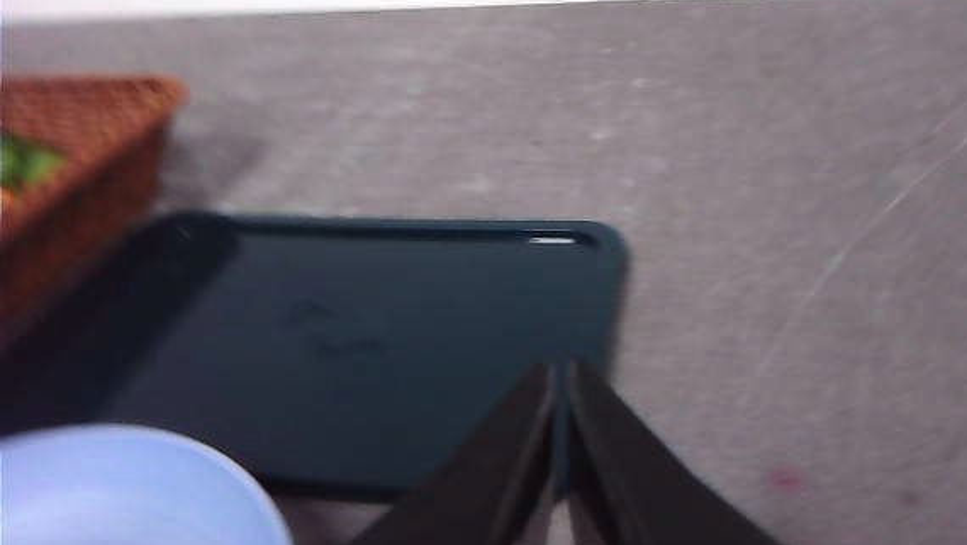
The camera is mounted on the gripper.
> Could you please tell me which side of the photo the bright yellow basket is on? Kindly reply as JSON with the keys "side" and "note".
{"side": "left", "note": "The basket is reddish-brown, not bright yellow."}
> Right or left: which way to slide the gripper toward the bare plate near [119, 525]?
Left.
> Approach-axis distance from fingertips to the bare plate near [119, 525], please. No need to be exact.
0.10 m.
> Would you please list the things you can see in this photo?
I can see a dark tray, a reddish-brown basket with something green in it, part of a pale round dish, and dark gripper fingers, all on or above a grey surface.
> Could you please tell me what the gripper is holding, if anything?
Nothing that can be seen.
